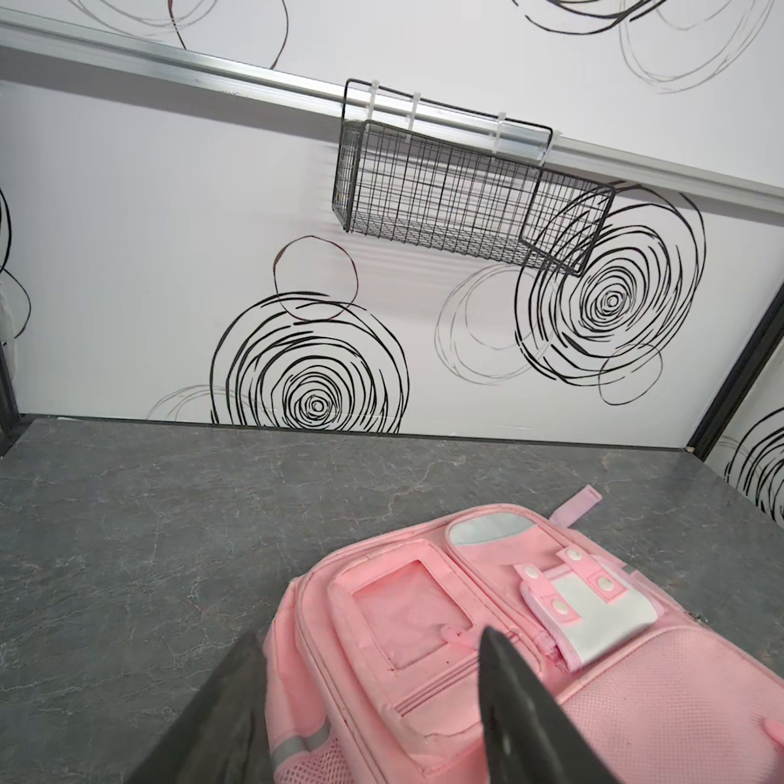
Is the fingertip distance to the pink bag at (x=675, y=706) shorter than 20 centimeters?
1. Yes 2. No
2.
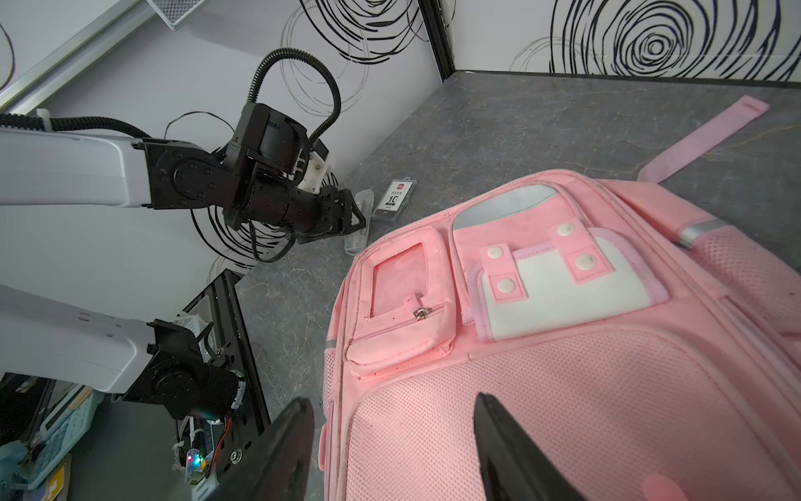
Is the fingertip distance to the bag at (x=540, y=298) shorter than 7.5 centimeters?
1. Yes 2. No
2.
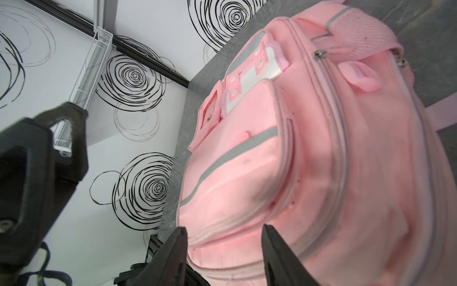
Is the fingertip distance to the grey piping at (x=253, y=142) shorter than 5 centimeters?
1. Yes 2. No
2.
